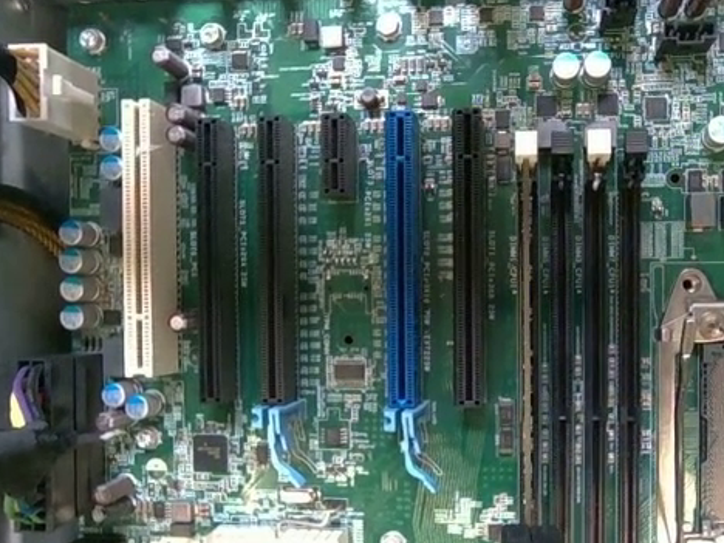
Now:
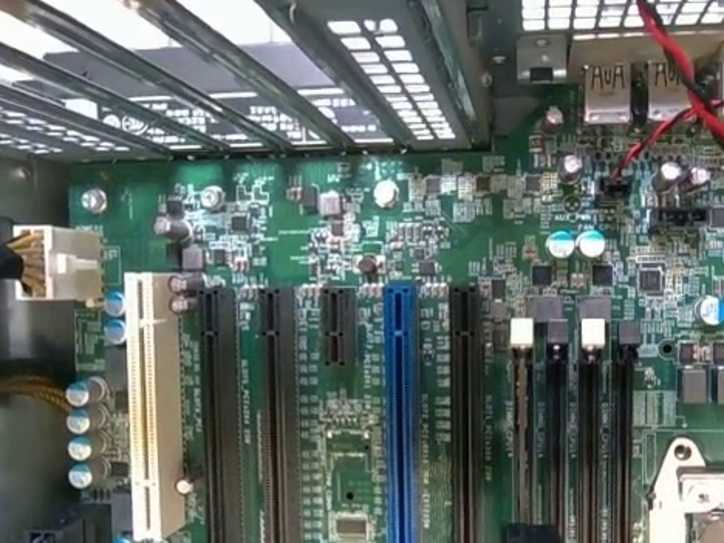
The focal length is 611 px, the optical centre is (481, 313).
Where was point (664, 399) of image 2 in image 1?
[672, 230]
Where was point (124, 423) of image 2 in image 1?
[118, 268]
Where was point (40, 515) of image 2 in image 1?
[30, 357]
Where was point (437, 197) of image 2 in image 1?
[440, 29]
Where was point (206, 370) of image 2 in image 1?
[203, 203]
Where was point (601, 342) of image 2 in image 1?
[606, 154]
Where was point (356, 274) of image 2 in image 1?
[358, 109]
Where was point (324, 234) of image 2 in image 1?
[325, 69]
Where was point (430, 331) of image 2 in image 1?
[433, 166]
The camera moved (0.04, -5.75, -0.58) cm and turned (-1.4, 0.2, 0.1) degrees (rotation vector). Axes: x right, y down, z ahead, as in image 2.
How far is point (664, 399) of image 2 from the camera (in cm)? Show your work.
In image 1: (672, 230)
Lens distortion: small
Without the rotation = (672, 230) rotated by (1.4, -0.2, -0.1) degrees = (670, 215)
Shift in y = 215 - 399 = -184 px
Pixels from centre = 215 - 313 = -98 px
Depth = (focal length * move down - pixels from centre * move ahead) / shift = (611 * (-5.75) - (-98) * (-0.58)) / (-184) = (-3513.25 - 56.84) / (-184) = -3570.09 / (-184) = 19.4 cm
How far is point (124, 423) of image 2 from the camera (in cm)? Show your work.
In image 1: (118, 268)
Lens distortion: small
Without the rotation = (118, 268) rotated by (1.4, -0.2, -0.1) degrees = (114, 253)
Shift in y = 253 - 423 = -170 px
Pixels from centre = 253 - 313 = -60 px
Depth = (focal length * move down - pixels from centre * move ahead) / shift = (611 * (-5.75) - (-60) * (-0.58)) / (-170) = (-3513.25 - 34.8) / (-170) = -3548.05 / (-170) = 20.9 cm
